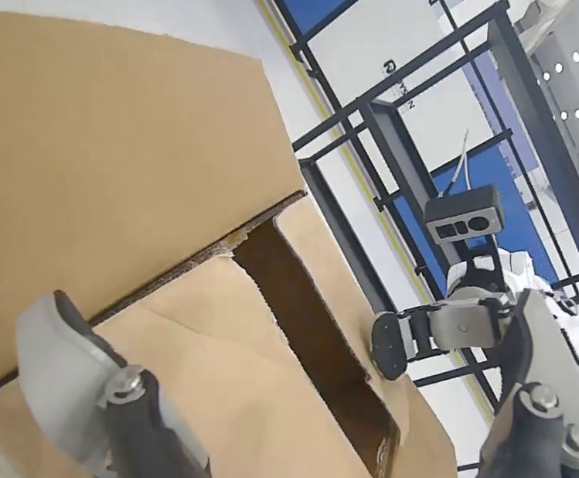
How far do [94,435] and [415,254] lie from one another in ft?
10.749

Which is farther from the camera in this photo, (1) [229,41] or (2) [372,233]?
(2) [372,233]

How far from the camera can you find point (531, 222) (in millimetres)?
2638

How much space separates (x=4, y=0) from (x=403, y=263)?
280.0 cm

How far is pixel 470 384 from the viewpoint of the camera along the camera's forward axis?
288.7cm

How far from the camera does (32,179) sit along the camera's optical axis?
140mm

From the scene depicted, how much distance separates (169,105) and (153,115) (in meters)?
0.017

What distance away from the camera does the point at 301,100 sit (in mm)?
2830

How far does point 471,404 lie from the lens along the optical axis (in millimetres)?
2778

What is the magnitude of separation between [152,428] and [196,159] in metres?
0.172

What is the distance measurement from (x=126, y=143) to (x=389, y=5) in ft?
10.331

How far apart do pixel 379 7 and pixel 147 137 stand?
3147 mm

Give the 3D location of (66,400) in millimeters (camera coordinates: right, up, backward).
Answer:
(-49, -35, -83)

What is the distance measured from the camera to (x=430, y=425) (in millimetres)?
370

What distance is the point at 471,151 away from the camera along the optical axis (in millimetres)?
2710

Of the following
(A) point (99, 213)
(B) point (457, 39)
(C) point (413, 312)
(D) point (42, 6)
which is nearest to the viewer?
(A) point (99, 213)

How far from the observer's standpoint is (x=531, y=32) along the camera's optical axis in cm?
482.9

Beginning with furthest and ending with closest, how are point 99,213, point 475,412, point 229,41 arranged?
point 475,412, point 229,41, point 99,213

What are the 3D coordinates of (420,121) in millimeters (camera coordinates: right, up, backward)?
(1001, 910, -2829)

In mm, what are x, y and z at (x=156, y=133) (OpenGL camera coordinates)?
(-65, 52, -199)

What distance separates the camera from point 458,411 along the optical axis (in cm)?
251.8

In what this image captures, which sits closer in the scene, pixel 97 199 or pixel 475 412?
pixel 97 199
